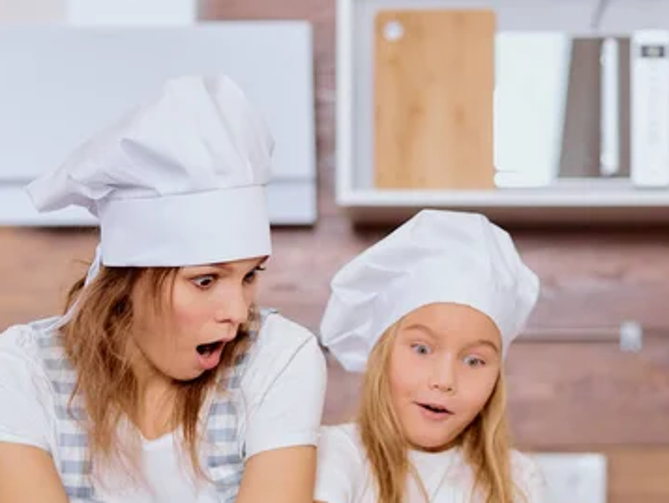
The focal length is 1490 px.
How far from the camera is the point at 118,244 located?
1.54 metres

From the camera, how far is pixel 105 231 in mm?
1555

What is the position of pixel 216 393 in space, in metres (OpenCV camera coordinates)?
(-0.13, 0.15, 1.62)

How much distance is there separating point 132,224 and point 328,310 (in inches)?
21.3

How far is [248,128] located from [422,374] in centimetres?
47

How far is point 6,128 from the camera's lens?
272 cm

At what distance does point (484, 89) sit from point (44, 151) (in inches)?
31.7

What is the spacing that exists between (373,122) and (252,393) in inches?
47.9

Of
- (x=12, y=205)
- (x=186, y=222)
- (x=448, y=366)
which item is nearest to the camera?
(x=186, y=222)

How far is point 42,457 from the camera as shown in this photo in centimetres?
148

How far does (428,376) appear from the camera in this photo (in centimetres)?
186

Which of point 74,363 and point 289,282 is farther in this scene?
point 289,282

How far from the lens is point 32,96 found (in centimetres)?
270

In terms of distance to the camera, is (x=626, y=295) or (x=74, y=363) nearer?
(x=74, y=363)

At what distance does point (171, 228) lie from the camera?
4.97 ft

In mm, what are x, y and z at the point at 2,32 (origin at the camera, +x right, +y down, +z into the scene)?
(-594, -391, 2701)

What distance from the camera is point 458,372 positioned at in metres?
1.86

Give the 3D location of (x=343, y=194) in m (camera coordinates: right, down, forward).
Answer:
(0.02, -0.10, 2.62)

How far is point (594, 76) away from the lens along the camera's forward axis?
2.75 metres

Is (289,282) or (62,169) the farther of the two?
(289,282)

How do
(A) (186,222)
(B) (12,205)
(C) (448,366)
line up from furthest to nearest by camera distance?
(B) (12,205) → (C) (448,366) → (A) (186,222)

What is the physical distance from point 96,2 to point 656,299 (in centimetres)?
120

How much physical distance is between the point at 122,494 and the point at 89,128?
123 cm
